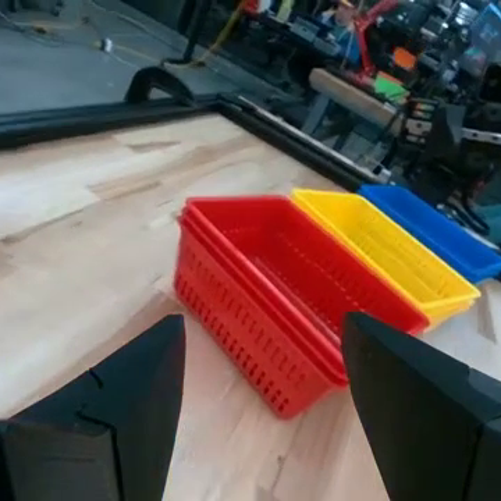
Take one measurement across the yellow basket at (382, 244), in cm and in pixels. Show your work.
Physical size: about 15.7 cm
Edge pixels: (322, 190), (460, 311)
Size in the image = sqrt((460 - 322)^2 + (311 - 190)^2) = 184 px
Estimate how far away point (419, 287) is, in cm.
40.1
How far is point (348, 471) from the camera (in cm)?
26.8
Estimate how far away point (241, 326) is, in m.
0.281
